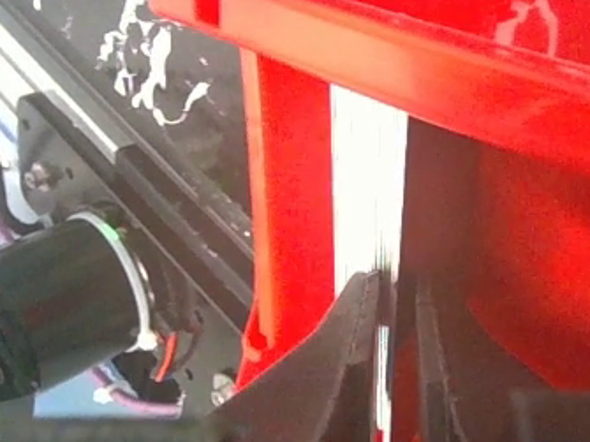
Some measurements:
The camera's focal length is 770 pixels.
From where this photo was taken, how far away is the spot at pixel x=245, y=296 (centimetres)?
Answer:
Roughly 29.3 cm.
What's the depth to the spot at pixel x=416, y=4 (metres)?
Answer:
Roughly 0.130 m.
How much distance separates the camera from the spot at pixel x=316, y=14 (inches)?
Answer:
Roughly 3.8 in.
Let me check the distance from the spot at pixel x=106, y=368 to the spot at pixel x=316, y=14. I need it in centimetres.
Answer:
Roughly 34.1 cm.
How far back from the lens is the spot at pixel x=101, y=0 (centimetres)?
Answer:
Roughly 30.2 cm.
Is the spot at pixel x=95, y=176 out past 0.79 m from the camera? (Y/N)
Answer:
N.
